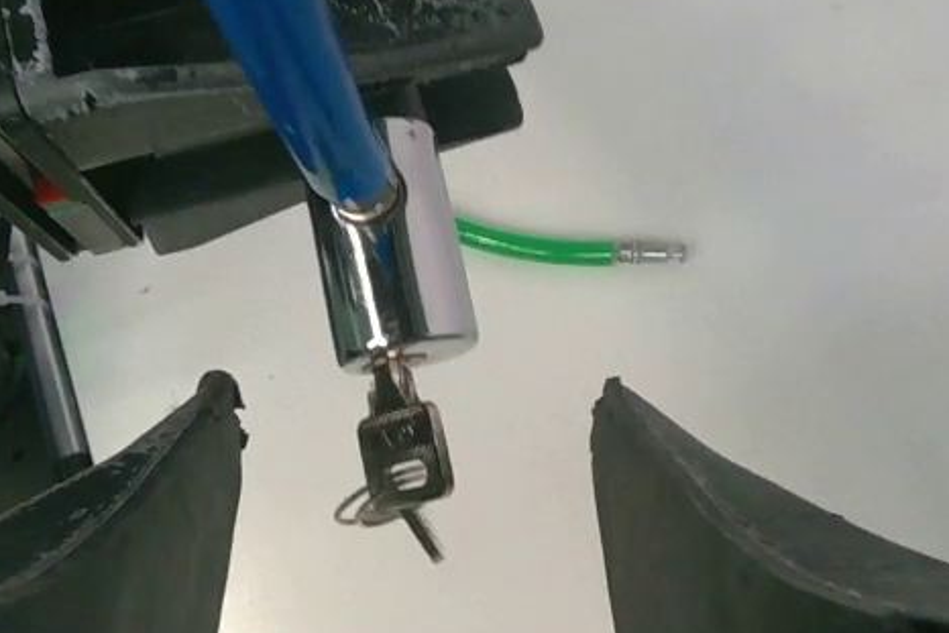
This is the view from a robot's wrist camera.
Relative to my fingertips, how far to the side is the key at pixel (400, 452)? Answer in m.
left: 0.003 meters
